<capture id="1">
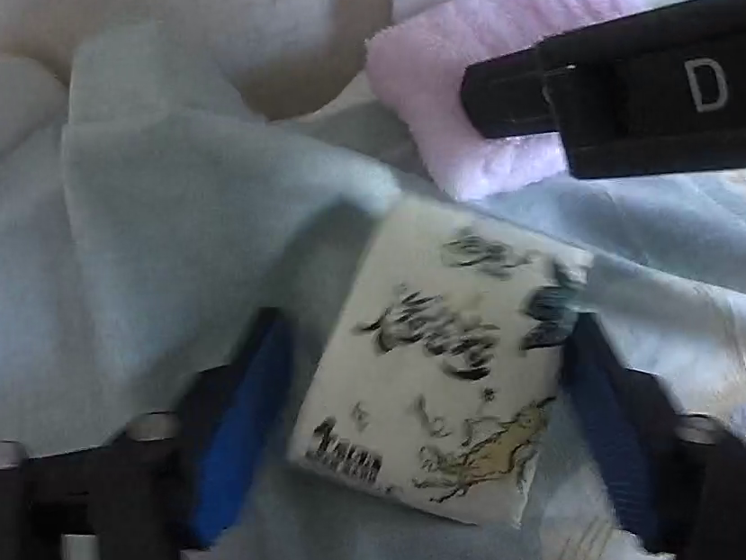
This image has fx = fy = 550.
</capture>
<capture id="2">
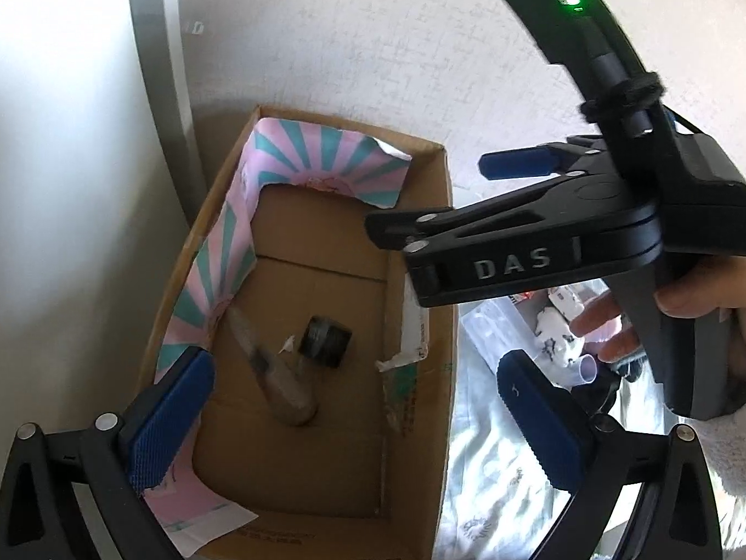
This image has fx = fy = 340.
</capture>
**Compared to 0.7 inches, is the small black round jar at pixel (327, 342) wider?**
Yes.

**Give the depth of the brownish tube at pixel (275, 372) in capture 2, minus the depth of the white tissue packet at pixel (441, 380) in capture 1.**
5.7 inches.

